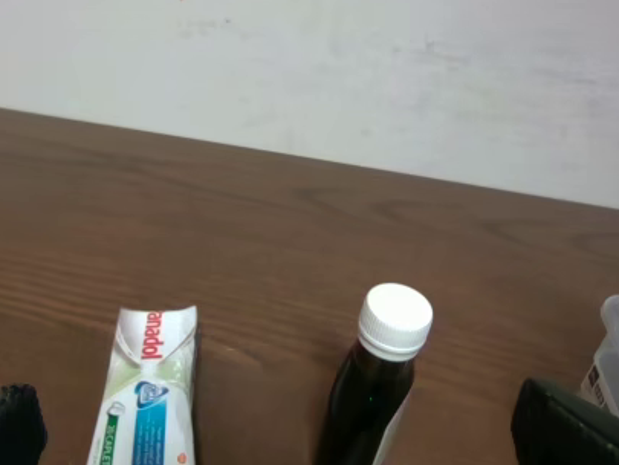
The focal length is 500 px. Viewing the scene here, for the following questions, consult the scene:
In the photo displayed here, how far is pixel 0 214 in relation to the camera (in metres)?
0.43

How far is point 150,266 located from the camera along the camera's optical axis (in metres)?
0.40

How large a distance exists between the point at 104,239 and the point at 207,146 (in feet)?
0.79

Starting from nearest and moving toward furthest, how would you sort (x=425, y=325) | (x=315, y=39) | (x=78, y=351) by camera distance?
(x=425, y=325), (x=78, y=351), (x=315, y=39)

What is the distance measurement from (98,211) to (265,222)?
16.0cm

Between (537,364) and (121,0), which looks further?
(121,0)

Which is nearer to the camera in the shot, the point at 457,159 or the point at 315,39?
the point at 315,39

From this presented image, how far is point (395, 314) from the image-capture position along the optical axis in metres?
0.22

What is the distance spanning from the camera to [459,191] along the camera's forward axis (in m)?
0.62

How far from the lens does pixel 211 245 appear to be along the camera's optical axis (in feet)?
1.44

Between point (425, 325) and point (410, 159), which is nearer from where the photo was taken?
point (425, 325)

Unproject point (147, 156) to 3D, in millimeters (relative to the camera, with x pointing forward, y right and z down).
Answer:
(576, -193, -90)

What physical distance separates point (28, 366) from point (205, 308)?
12.4 cm

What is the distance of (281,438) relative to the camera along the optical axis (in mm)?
284

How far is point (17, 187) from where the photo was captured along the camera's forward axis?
474mm

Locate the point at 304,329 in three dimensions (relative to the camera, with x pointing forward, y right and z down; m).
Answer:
(0.365, -0.004, 0.071)

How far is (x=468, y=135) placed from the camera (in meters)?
0.60

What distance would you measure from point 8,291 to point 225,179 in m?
0.26

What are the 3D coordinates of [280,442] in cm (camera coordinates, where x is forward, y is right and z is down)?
(28.2, -1.7, 12.0)

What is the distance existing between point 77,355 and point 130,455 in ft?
0.36

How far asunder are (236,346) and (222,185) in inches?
9.64

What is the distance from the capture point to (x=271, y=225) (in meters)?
0.49

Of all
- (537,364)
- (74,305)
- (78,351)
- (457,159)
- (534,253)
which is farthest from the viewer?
(457,159)
